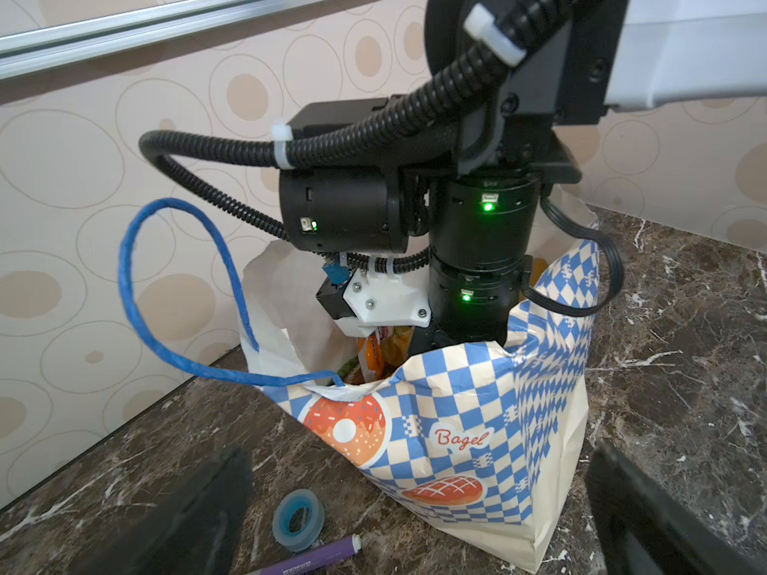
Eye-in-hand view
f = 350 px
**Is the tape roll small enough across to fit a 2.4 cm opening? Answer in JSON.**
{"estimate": false}

